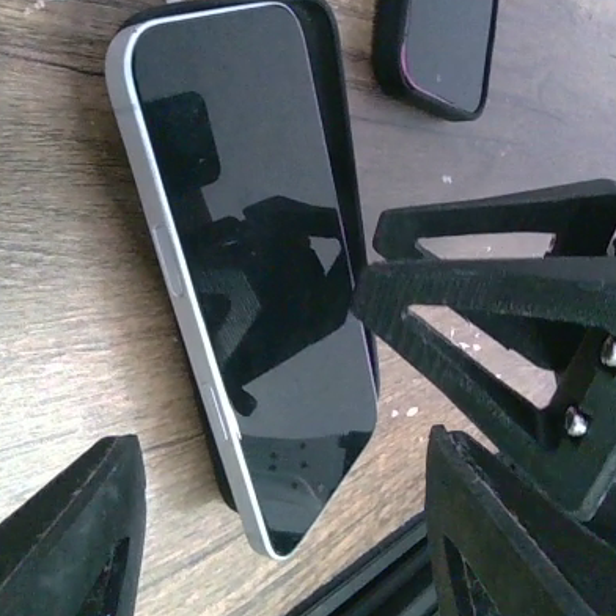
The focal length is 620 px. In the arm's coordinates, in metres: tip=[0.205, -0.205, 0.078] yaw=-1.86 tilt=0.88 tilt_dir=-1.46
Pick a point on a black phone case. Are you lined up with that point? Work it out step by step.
Black phone case: at (308, 5)
Spot straight below the gripper: (53, 370)
Offset right in the image: about 0.075 m
Offset up in the image: about 0.092 m
Image right, in the arm's axes = (cos(yaw), sin(yaw)) = (cos(-1.86), sin(-1.86)) = (-0.285, -0.958)
Image up, in the arm's axes = (-sin(yaw), cos(yaw)) = (0.958, -0.285)
Move = offset right * image right + offset up * image up = 0.075 * (-0.285, -0.958) + 0.092 * (0.958, -0.285) = (0.067, -0.098) m
Goal = tip + move = (0.205, -0.205) + (0.067, -0.098) = (0.272, -0.303) m
Length of the move = sqrt(0.067^2 + (-0.098)^2) = 0.119 m
Lined up (within 0.02 m)? 0.119 >= 0.02, so no
